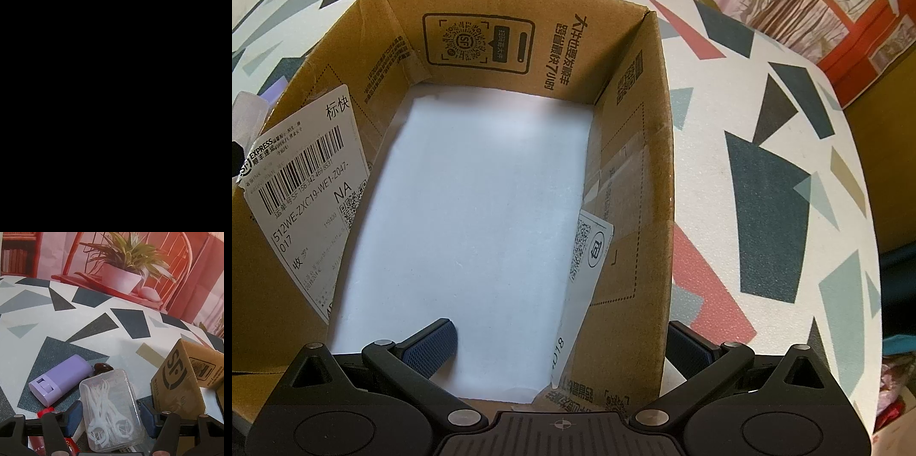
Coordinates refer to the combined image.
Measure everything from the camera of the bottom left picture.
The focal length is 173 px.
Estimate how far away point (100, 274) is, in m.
0.53
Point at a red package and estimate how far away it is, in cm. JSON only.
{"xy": [38, 445], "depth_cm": 14.1}
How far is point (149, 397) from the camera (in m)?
0.26
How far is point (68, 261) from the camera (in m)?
0.51
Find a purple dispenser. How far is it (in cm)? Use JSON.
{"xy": [61, 383], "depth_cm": 20.4}
